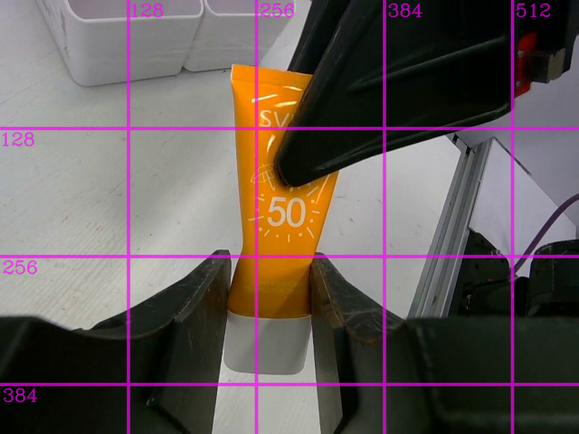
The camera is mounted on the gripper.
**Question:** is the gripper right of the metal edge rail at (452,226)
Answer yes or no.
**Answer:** No

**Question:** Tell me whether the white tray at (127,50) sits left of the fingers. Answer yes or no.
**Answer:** Yes

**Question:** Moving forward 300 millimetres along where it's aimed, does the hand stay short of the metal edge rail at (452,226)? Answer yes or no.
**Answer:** No

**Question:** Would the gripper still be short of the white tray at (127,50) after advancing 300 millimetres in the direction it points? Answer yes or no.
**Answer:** No

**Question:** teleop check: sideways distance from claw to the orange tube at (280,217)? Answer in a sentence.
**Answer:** The sideways correction needed to align the end effector with the orange tube at (280,217) is 5 millimetres right.

